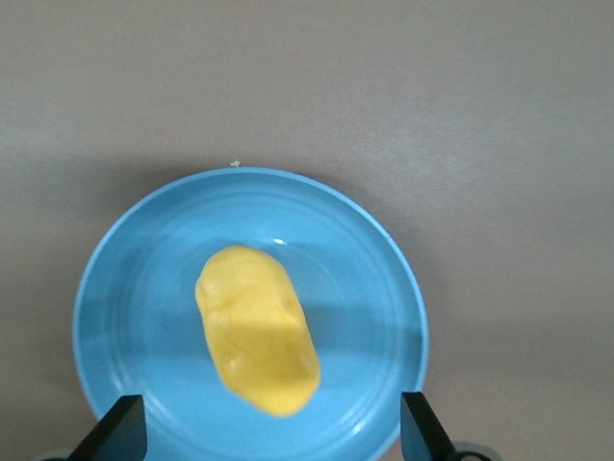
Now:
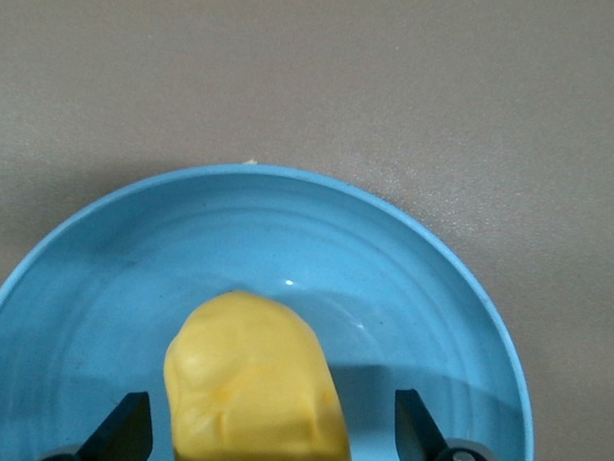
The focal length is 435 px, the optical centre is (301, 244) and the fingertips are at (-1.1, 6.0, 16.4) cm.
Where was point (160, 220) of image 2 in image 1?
[182, 206]
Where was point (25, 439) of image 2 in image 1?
[112, 342]
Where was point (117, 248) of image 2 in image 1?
[156, 226]
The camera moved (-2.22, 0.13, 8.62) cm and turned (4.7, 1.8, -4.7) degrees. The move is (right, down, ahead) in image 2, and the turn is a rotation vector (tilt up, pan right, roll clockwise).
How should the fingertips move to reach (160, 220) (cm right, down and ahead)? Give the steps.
Match in image 1: (182, 206)
Lens distortion: small
With the camera's turn undone = (182, 206) rotated by (-4.7, -1.8, 4.7) degrees = (170, 231)
Parallax in y = 231 − 220 = 11 px
Pixels from centre = 231 − 244 = -13 px
Depth = (focal length × move down − pixels from centre × move ahead) / parallax = (435 × 0.13 − (-13) × 8.62) / 11 = (56.55 − (-112.06)) / 11 = 168.61 / 11 = 15.3 cm
Right of the camera = (x − centre x) × depth / focal length = (160 − 301) × 15.3 / 435 = -5.0 cm
Down from the camera = (y − centre y) × depth / focal length = (220 − 244) × 15.3 / 435 = -0.8 cm
From the fingertips = (right, down, depth) − fingertips = (-5.0, -0.8, 15.3) − (-1.1, 6.0, 16.4) = (-3.9, -6.8, -1.1) cm
Between the fingers? no
